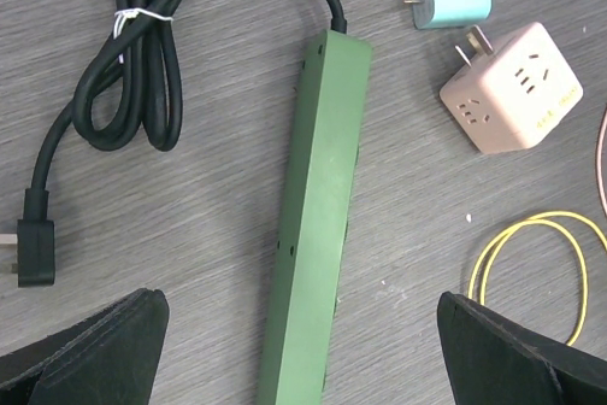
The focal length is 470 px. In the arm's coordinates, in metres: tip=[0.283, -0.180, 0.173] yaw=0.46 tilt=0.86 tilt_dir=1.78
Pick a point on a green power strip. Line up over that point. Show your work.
Green power strip: at (336, 65)
Where the gripper would land: (236, 260)
Offset right in the image ≈ 0.049 m
Offset up in the image ≈ 0.110 m
Image right, in the arm's axes = (cos(yaw), sin(yaw)) = (cos(0.46), sin(0.46)) = (0.896, 0.444)
Image up, in the arm's axes = (-sin(yaw), cos(yaw)) = (-0.444, 0.896)
Move = offset right × image right + offset up × image up = 0.049 × (0.896, 0.444) + 0.110 × (-0.444, 0.896) = (-0.005, 0.120) m
Target = tip + move = (0.283, -0.180) + (-0.005, 0.120) = (0.278, -0.060) m
Length of the move = √((-0.005)² + 0.120²) = 0.120 m
Already lined up (within 0.02 m)? 0.120 ≥ 0.02, so no
